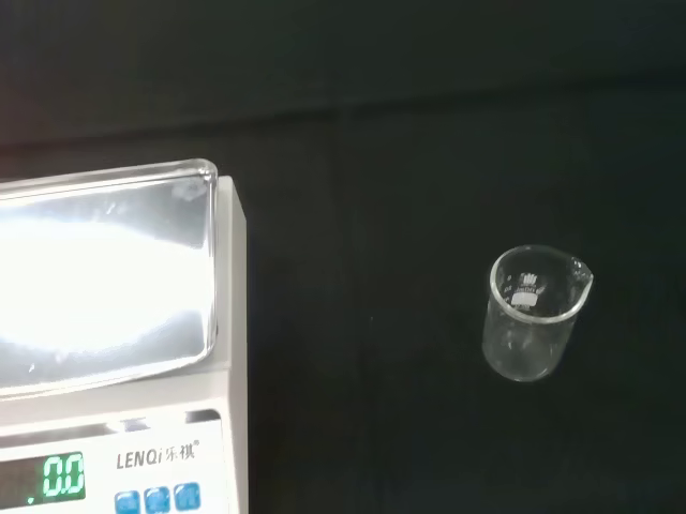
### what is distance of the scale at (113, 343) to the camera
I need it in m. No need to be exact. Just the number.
0.37

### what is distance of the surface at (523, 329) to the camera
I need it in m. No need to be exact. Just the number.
0.37

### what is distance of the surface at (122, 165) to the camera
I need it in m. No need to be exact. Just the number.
0.56

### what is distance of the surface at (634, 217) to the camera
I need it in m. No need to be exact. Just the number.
0.49

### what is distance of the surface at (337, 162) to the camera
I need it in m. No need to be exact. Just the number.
0.55

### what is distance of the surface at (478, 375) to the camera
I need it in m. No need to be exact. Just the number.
0.42

